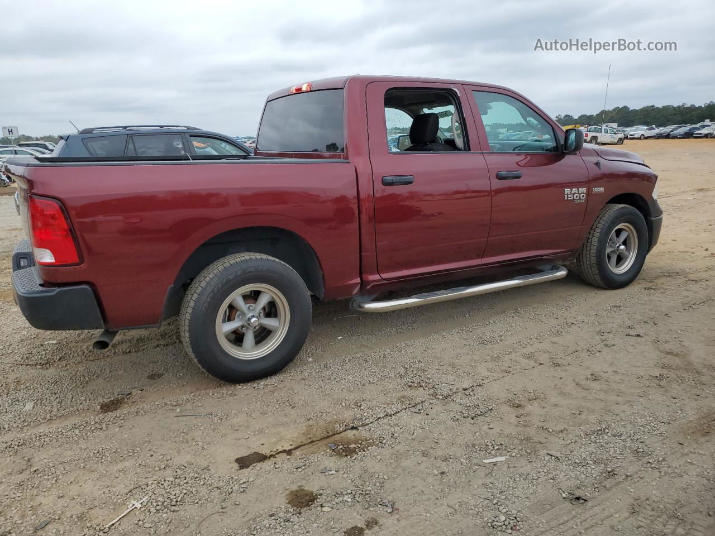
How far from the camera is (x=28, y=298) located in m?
2.76

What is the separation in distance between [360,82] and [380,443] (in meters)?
2.39

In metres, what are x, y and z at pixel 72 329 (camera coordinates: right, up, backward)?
(-1.55, -0.33, -2.88)

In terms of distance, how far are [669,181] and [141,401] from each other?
48.8ft

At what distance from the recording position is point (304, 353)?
3.82 meters

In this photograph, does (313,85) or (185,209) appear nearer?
(185,209)

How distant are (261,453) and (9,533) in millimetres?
1054

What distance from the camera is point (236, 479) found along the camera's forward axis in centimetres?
242

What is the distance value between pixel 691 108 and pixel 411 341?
83.8 meters

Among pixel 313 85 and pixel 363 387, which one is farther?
pixel 313 85

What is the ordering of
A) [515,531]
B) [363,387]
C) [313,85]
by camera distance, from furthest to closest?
[313,85], [363,387], [515,531]

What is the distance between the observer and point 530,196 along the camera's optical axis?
4254 millimetres

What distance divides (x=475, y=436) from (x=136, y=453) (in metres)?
1.71

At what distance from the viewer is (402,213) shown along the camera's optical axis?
3643 mm

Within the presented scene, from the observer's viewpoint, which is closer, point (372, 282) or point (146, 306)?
point (146, 306)

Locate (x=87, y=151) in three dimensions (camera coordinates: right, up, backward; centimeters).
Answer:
(-357, 154, -702)

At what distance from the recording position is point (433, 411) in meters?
2.98

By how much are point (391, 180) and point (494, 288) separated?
1.28 metres

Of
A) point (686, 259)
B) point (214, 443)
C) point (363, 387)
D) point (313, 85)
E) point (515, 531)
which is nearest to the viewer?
point (515, 531)

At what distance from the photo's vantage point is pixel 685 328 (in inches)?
160

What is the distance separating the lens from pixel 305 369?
356 cm

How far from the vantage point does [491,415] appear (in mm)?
2924

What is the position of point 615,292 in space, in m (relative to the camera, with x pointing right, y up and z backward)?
(2.43, -0.23, -5.00)
